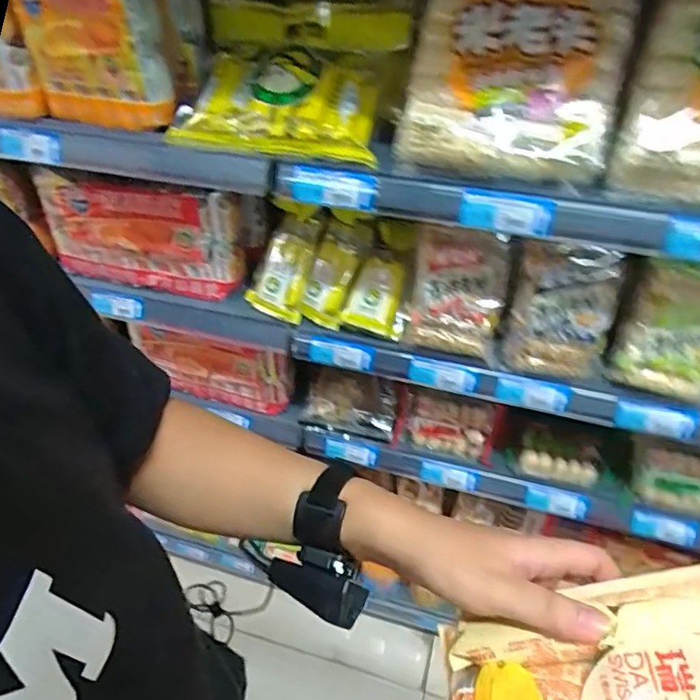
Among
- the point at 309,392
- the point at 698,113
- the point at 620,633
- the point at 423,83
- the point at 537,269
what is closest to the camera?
the point at 620,633

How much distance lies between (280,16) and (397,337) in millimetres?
476

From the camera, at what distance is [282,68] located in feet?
2.33

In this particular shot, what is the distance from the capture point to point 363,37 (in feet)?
2.42

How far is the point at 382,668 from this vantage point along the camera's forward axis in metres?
1.36

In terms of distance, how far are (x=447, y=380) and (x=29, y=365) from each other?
64.0 cm

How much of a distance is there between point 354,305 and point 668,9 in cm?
51.0

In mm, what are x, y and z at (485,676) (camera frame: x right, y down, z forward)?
(79, 191, 321)

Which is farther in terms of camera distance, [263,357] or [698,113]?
[263,357]

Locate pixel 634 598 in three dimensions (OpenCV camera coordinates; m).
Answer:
(0.157, 0.137, 0.302)

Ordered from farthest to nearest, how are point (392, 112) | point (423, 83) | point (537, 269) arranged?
point (392, 112)
point (537, 269)
point (423, 83)

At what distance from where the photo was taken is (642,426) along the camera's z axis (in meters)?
0.76

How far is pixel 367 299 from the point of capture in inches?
32.80

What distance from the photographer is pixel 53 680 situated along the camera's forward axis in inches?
9.72

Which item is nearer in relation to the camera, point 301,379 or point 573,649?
point 573,649

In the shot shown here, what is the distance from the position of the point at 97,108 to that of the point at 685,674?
85.3cm

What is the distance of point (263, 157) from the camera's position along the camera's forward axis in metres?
0.69

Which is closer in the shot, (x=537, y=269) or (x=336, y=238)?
(x=537, y=269)

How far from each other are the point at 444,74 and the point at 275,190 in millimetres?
247

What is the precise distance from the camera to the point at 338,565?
0.39 m

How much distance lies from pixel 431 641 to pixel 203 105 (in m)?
1.31

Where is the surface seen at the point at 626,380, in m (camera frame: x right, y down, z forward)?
(0.378, 0.042, 0.747)

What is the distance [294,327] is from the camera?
87.2cm
